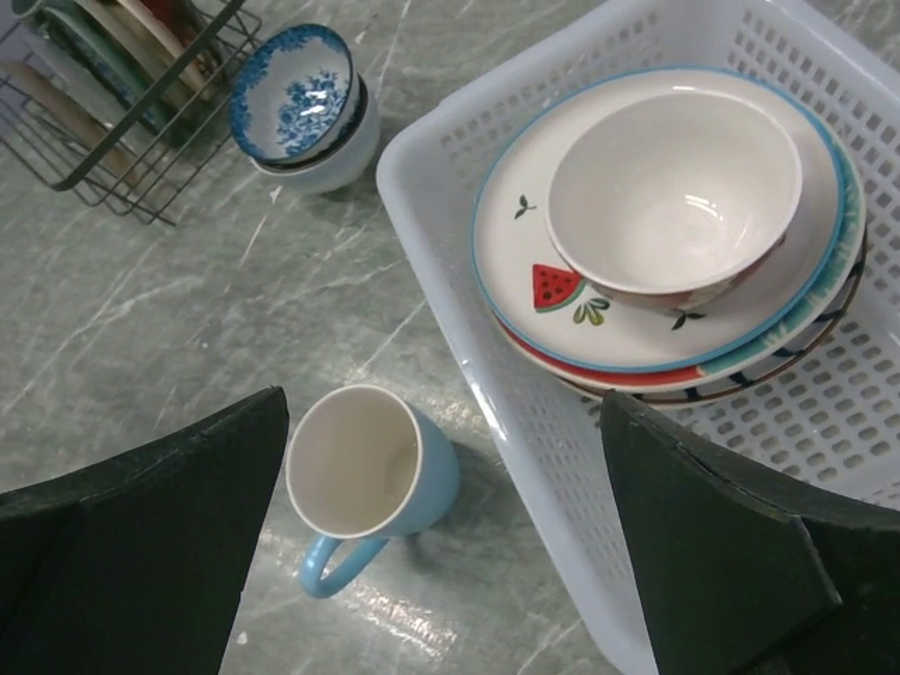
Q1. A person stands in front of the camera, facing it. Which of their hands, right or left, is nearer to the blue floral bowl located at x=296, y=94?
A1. right

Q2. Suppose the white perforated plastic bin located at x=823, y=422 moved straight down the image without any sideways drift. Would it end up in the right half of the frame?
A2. yes

